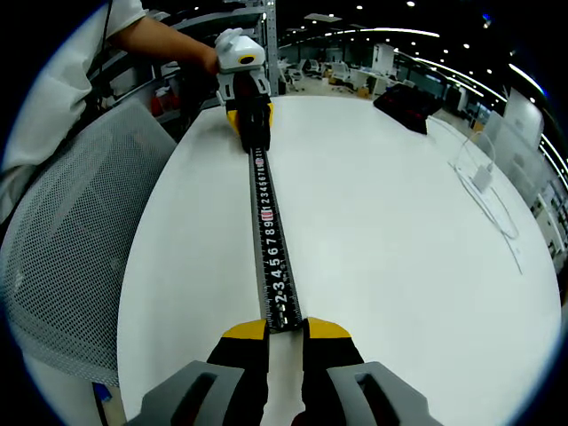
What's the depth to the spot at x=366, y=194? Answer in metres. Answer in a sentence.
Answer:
Along the camera's viewing axis, the spot at x=366, y=194 is 0.207 m out.
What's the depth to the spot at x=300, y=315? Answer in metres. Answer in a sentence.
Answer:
Along the camera's viewing axis, the spot at x=300, y=315 is 0.113 m out.
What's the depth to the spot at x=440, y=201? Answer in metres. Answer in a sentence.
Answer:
Along the camera's viewing axis, the spot at x=440, y=201 is 0.206 m out.
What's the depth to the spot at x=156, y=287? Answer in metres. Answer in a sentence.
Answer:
Along the camera's viewing axis, the spot at x=156, y=287 is 0.137 m out.
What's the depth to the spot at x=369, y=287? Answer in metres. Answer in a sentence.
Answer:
Along the camera's viewing axis, the spot at x=369, y=287 is 0.142 m out.
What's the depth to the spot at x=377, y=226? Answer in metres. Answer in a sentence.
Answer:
Along the camera's viewing axis, the spot at x=377, y=226 is 0.179 m out.
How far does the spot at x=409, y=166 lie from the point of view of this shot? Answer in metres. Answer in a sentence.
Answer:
The distance from the camera to the spot at x=409, y=166 comes out to 0.253 m.
